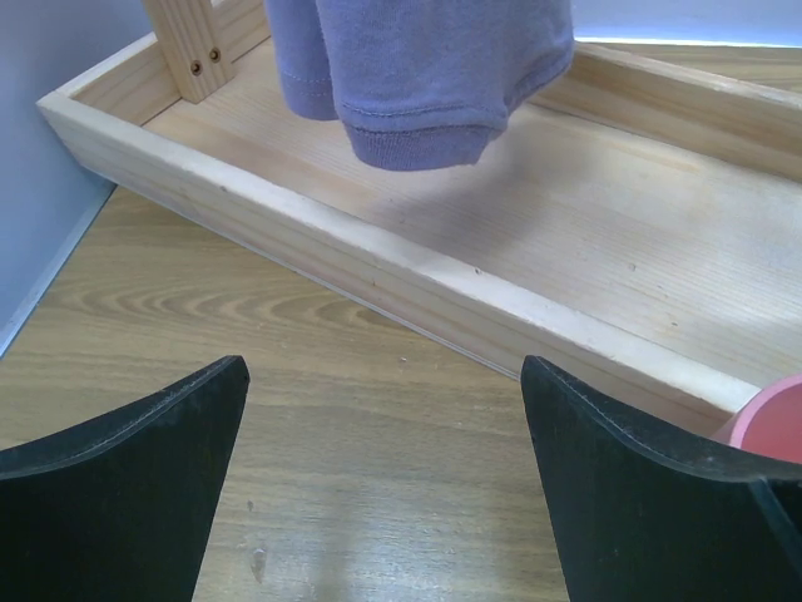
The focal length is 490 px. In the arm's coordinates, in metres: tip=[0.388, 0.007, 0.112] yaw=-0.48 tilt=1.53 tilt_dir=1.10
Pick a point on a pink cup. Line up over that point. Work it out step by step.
Pink cup: pixel (767, 429)
Going straight down, the gripper lands at: (396, 476)
Offset right in the picture ≈ 0.113 m
Offset up in the picture ≈ -0.017 m (measured in the arm's xy plane; from this camera angle, the point appears above the landing spot)
Picture right, in the arm's axes = (cos(yaw), sin(yaw)) = (cos(-0.48), sin(-0.48)) = (0.887, -0.462)
Picture up, in the arm's axes = (-sin(yaw), cos(yaw)) = (0.462, 0.887)
Move = offset right × picture right + offset up × picture up = 0.113 × (0.887, -0.462) + (-0.017) × (0.462, 0.887) = (0.092, -0.067) m
Target = tip + move = (0.388, 0.007) + (0.092, -0.067) = (0.480, -0.060) m
Distance to move = √(0.092² + (-0.067)²) = 0.114 m
Lined up to begin with (within 0.02 m)? 0.114 ≥ 0.02, so no
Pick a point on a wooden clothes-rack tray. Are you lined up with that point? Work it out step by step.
Wooden clothes-rack tray: pixel (617, 243)
Going straight down, the gripper lands at: (396, 476)
Offset right in the picture ≈ 0.132 m
Offset up in the picture ≈ 0.135 m
Picture right, in the arm's axes = (cos(yaw), sin(yaw)) = (cos(-0.48), sin(-0.48)) = (0.887, -0.462)
Picture up, in the arm's axes = (-sin(yaw), cos(yaw)) = (0.462, 0.887)
Move = offset right × picture right + offset up × picture up = 0.132 × (0.887, -0.462) + 0.135 × (0.462, 0.887) = (0.179, 0.059) m
Target = tip + move = (0.388, 0.007) + (0.179, 0.059) = (0.567, 0.066) m
Distance to move = √(0.179² + 0.059²) = 0.188 m
Lined up (within 0.02 m)? 0.188 ≥ 0.02, so no
